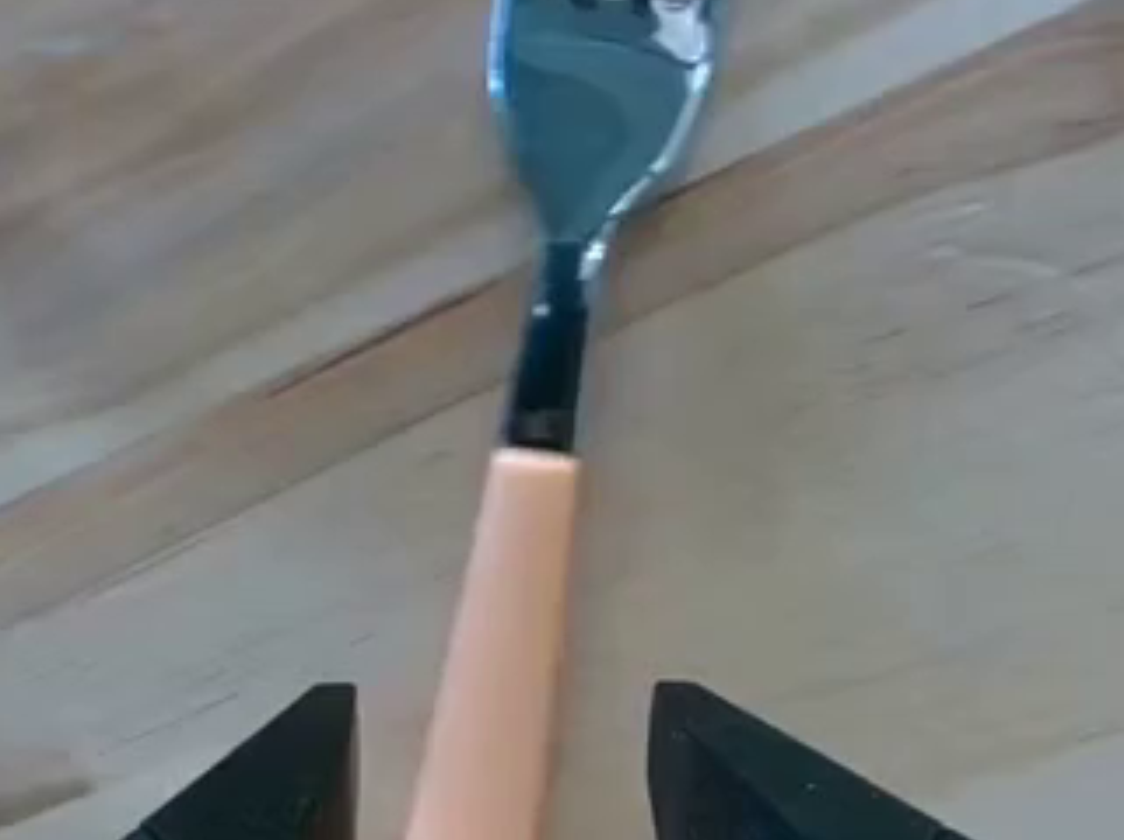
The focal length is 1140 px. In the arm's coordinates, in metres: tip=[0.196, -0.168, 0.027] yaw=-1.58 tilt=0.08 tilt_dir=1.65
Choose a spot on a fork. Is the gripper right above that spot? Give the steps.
Fork: pixel (519, 498)
Going straight down, the gripper lands at: (519, 602)
Offset right in the picture ≈ 0.000 m
Offset up in the picture ≈ 0.013 m
Picture right, in the arm's axes = (cos(yaw), sin(yaw)) = (cos(-1.58), sin(-1.58)) = (-0.009, -1.000)
Picture up, in the arm's axes = (-sin(yaw), cos(yaw)) = (1.000, -0.009)
Move = offset right × picture right + offset up × picture up = 0.000 × (-0.009, -1.000) + 0.013 × (1.000, -0.009) = (0.013, 0.000) m
Goal = tip + move = (0.196, -0.168) + (0.013, 0.000) = (0.209, -0.168) m
Distance to move = √(0.013² + 0.000²) = 0.013 m
Lined up (within 0.02 m)? 0.013 < 0.02, so yes
